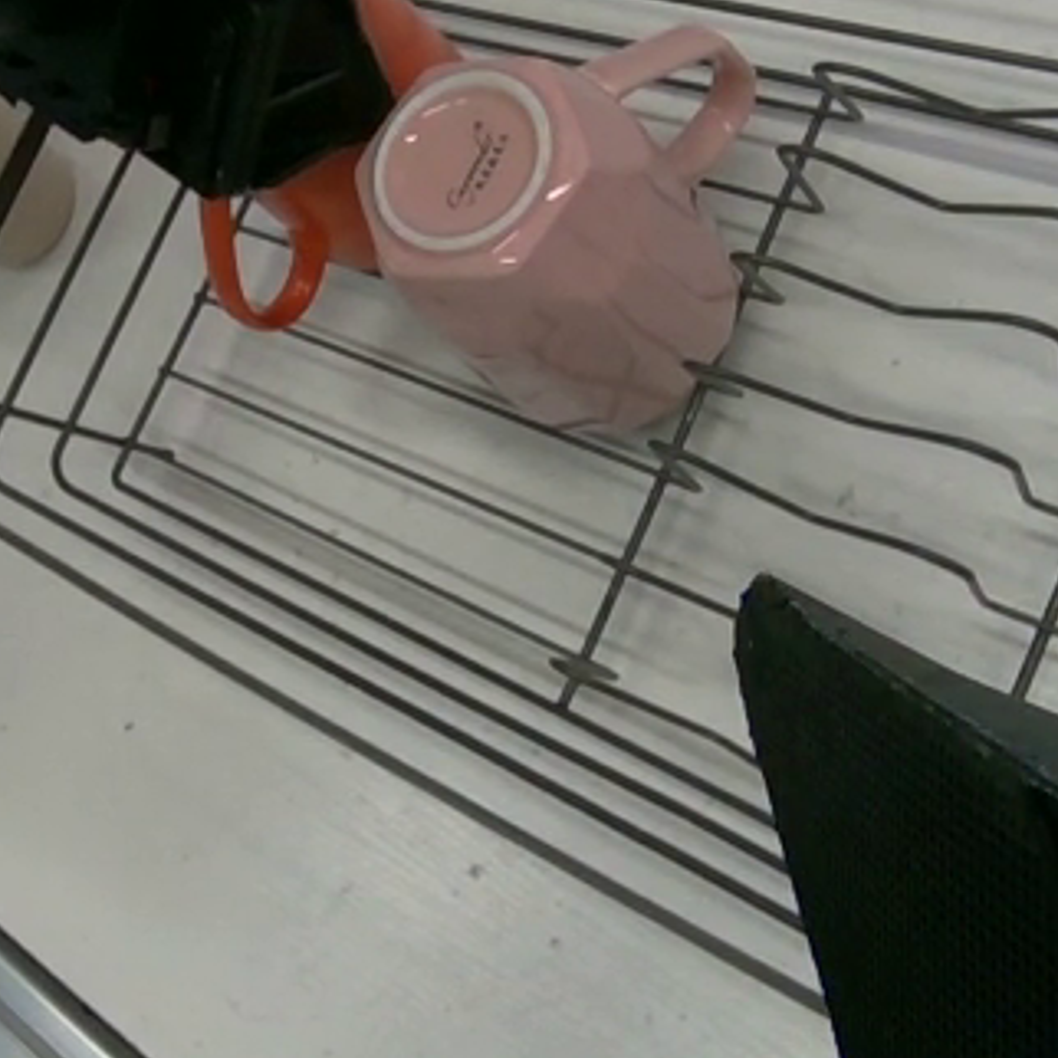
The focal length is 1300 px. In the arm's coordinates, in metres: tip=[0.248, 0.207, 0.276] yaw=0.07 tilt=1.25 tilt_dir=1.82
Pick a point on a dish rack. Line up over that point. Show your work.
Dish rack: at (1039, 405)
Going straight down, the gripper lands at: (779, 739)
Gap right in the picture ≈ 0.080 m
Gap up in the picture ≈ 0.088 m
Picture right, in the arm's axes = (cos(yaw), sin(yaw)) = (cos(0.07), sin(0.07)) = (0.998, 0.070)
Picture up, in the arm's axes = (-sin(yaw), cos(yaw)) = (-0.070, 0.998)
Move = gap right × picture right + gap up × picture up = 0.080 × (0.998, 0.070) + 0.088 × (-0.070, 0.998) = (0.074, 0.093) m
Goal = tip + move = (0.248, 0.207) + (0.074, 0.093) = (0.322, 0.300) m
Distance to move = √(0.074² + 0.093²) = 0.119 m
Already lined up (within 0.02 m)? 0.119 ≥ 0.02, so no
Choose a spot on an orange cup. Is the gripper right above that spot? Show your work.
Orange cup: at (317, 202)
Going straight down, the gripper lands at: (779, 739)
Gap right in the picture ≈ -0.112 m
Gap up in the picture ≈ 0.164 m
Picture right, in the arm's axes = (cos(yaw), sin(yaw)) = (cos(0.07), sin(0.07)) = (0.998, 0.070)
Picture up, in the arm's axes = (-sin(yaw), cos(yaw)) = (-0.070, 0.998)
Move = gap right × picture right + gap up × picture up = -0.112 × (0.998, 0.070) + 0.164 × (-0.070, 0.998) = (-0.123, 0.156) m
Goal = tip + move = (0.248, 0.207) + (-0.123, 0.156) = (0.125, 0.363) m
Distance to move = √((-0.123)² + 0.156²) = 0.199 m
Lined up (within 0.02 m)? 0.199 ≥ 0.02, so no
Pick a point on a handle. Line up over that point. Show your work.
Handle: at (652, 60)
Going straight down, the gripper lands at: (779, 739)
Gap right in the picture ≈ 0.002 m
Gap up in the picture ≈ 0.169 m
Picture right, in the arm's axes = (cos(yaw), sin(yaw)) = (cos(0.07), sin(0.07)) = (0.998, 0.070)
Picture up, in the arm's axes = (-sin(yaw), cos(yaw)) = (-0.070, 0.998)
Move = gap right × picture right + gap up × picture up = 0.002 × (0.998, 0.070) + 0.169 × (-0.070, 0.998) = (-0.010, 0.169) m
Goal = tip + move = (0.248, 0.207) + (-0.010, 0.169) = (0.238, 0.376) m
Distance to move = √((-0.010)² + 0.169²) = 0.169 m
Already lined up (within 0.02 m)? 0.169 ≥ 0.02, so no
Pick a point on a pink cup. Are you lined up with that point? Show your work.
Pink cup: at (550, 234)
Going straight down, the gripper lands at: (779, 739)
Gap right in the picture ≈ -0.017 m
Gap up in the picture ≈ 0.105 m
Picture right, in the arm's axes = (cos(yaw), sin(yaw)) = (cos(0.07), sin(0.07)) = (0.998, 0.070)
Picture up, in the arm's axes = (-sin(yaw), cos(yaw)) = (-0.070, 0.998)
Move = gap right × picture right + gap up × picture up = -0.017 × (0.998, 0.070) + 0.105 × (-0.070, 0.998) = (-0.024, 0.104) m
Goal = tip + move = (0.248, 0.207) + (-0.024, 0.104) = (0.224, 0.311) m
Distance to move = √((-0.024)² + 0.104²) = 0.107 m
Lined up (within 0.02 m)? 0.107 ≥ 0.02, so no
